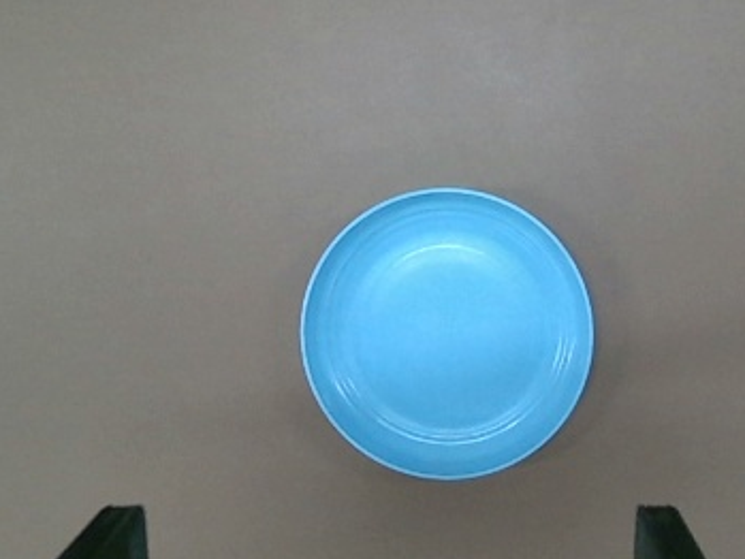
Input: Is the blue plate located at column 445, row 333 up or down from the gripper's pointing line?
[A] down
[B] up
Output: [A] down
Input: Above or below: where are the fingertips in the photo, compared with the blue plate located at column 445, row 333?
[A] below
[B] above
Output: [A] below
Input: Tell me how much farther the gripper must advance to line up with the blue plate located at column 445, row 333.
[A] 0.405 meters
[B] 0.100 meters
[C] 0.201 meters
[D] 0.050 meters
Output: [A] 0.405 meters
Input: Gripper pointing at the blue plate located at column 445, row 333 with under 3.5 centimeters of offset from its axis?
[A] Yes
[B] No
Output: [B] No
